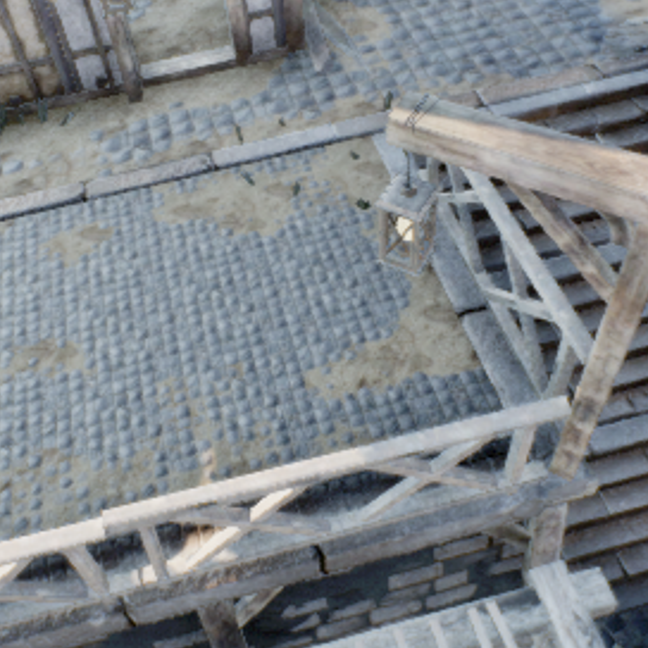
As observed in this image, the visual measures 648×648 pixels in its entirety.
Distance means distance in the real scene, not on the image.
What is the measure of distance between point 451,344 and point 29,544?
3.73m

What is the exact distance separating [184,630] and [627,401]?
5.15m

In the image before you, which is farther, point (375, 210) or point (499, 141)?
point (375, 210)

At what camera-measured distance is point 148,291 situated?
23.8 feet

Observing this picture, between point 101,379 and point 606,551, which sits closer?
point 101,379

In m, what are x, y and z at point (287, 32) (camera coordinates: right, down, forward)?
(-0.48, -3.68, 9.13)

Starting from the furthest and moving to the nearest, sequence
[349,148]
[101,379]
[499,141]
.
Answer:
[349,148] → [101,379] → [499,141]

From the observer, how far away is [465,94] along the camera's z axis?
8635 mm

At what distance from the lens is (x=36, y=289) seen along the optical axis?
7342mm

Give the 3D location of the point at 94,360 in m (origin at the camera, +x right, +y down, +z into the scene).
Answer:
(-2.09, 0.30, 6.83)

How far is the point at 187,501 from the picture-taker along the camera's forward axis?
15.7 ft

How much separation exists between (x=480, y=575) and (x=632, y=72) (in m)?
5.73

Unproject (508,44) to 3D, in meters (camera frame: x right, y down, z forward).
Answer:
(2.26, -3.50, 9.24)

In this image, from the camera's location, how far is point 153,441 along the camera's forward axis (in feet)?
20.9

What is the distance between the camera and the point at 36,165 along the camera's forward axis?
8.40 meters

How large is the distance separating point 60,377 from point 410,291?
3255 mm

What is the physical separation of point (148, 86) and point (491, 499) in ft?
20.6

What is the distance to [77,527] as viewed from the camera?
475 cm

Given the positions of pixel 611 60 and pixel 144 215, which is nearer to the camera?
pixel 144 215

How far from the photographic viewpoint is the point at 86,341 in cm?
696

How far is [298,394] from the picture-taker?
21.5 ft

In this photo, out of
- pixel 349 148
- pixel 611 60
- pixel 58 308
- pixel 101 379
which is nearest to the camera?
pixel 101 379

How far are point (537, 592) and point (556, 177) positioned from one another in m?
3.32
